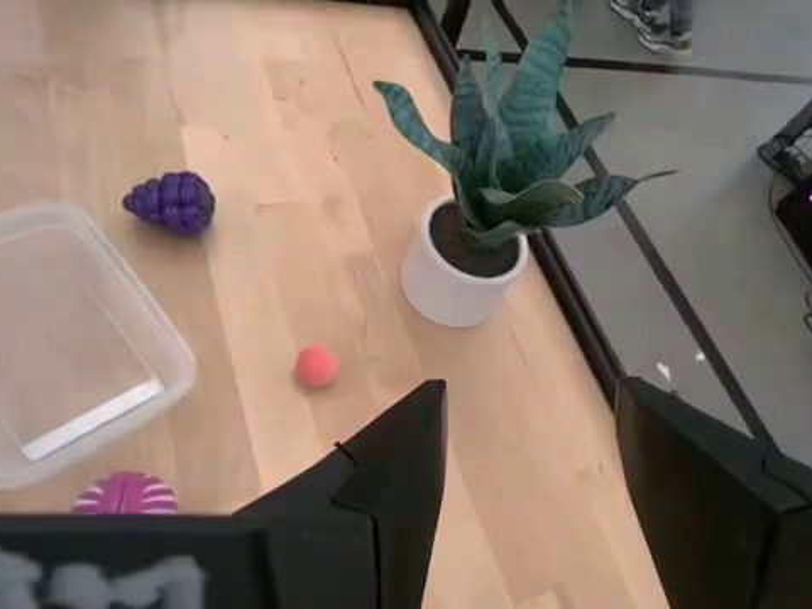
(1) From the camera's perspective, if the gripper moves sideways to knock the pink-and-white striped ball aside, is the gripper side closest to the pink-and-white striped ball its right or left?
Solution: left
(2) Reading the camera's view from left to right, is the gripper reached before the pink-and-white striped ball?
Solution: no
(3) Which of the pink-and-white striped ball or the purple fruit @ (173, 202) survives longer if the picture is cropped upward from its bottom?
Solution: the purple fruit
